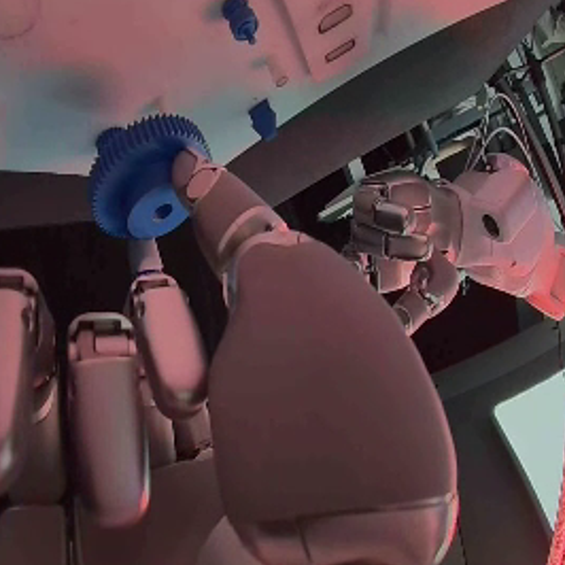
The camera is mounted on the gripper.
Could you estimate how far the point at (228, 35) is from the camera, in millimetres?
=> 134 mm
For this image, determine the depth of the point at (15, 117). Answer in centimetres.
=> 8.9 cm
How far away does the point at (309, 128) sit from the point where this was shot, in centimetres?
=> 33.3 cm
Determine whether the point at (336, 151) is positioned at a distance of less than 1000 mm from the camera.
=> yes
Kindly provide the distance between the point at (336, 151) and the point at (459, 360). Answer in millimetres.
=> 2907 mm
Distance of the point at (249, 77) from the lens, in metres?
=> 0.181 m
